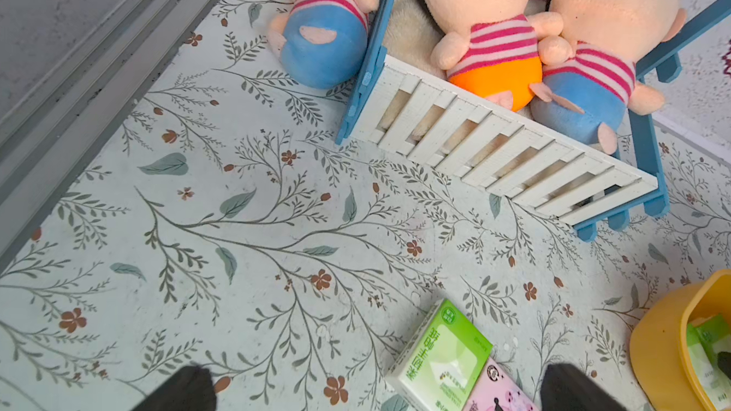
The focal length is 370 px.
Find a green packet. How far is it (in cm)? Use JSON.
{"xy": [436, 371], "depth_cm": 27.3}
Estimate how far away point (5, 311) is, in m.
0.225
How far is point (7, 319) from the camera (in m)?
0.224
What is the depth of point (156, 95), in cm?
30.9
